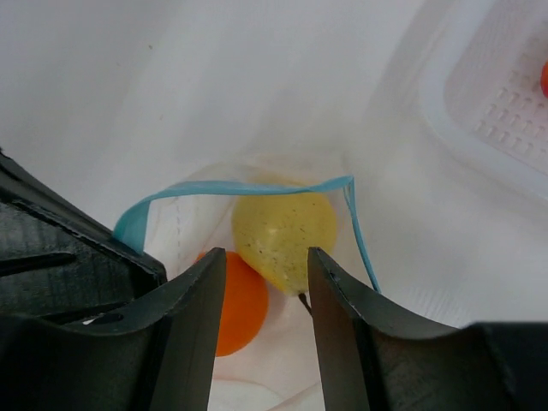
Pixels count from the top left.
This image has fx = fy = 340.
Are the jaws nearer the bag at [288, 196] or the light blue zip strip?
the light blue zip strip
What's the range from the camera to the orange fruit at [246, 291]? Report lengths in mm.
240mm
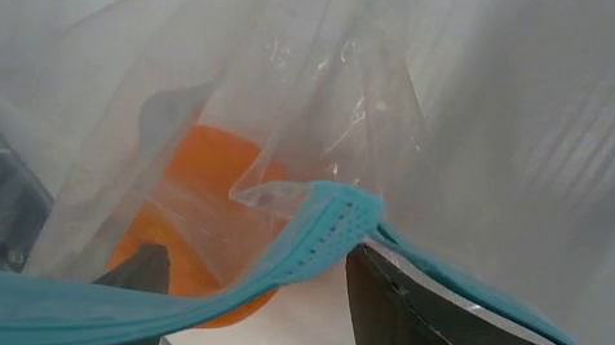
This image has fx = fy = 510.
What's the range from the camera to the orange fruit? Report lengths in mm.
187mm
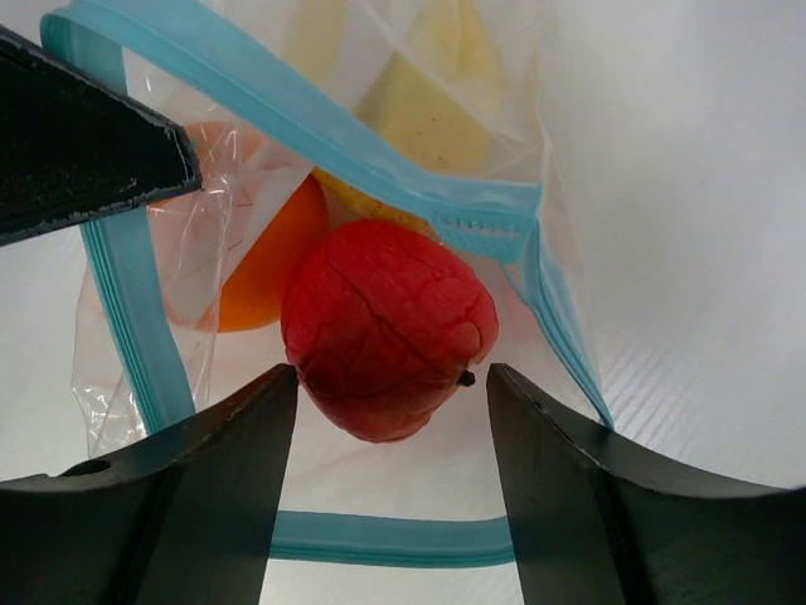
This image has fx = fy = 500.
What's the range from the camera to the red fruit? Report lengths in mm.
133mm
